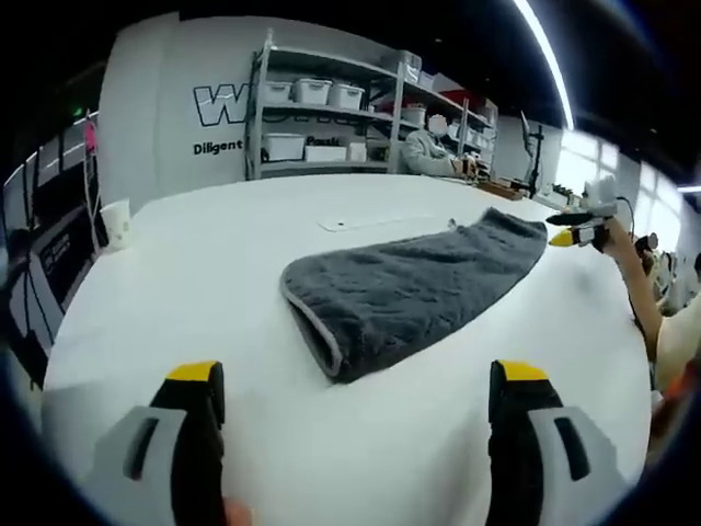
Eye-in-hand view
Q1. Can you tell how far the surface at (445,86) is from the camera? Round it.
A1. 321 centimetres or so.

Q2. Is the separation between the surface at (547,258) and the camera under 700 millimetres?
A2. Yes.

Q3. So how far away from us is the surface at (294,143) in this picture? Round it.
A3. The camera is 199 centimetres from the surface at (294,143).

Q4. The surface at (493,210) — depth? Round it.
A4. Close to 47 centimetres.

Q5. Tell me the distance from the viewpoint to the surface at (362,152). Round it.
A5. Depth: 251 centimetres.

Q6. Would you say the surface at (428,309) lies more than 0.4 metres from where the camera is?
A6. No.

